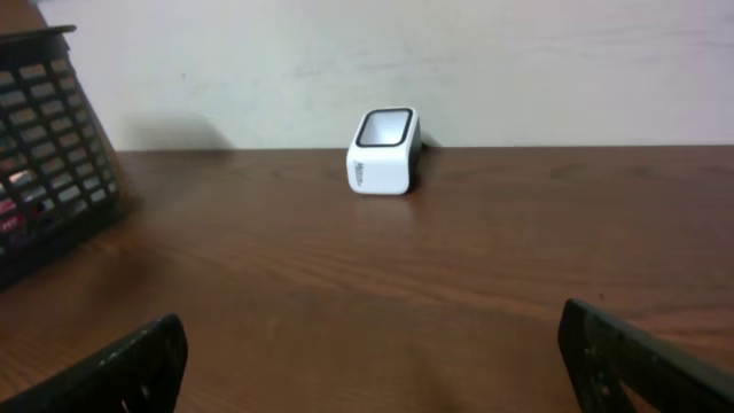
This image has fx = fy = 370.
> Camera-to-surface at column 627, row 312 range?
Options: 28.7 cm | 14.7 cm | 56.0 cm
28.7 cm
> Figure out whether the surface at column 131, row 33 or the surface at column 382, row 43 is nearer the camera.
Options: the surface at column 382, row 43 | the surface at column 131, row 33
the surface at column 382, row 43
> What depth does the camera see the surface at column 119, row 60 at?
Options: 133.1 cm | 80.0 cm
80.0 cm
